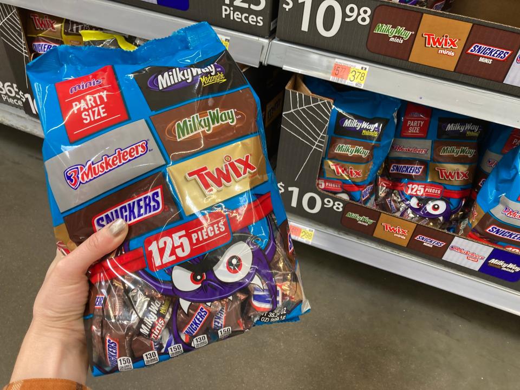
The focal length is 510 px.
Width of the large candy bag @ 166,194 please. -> around 22.7 centimetres
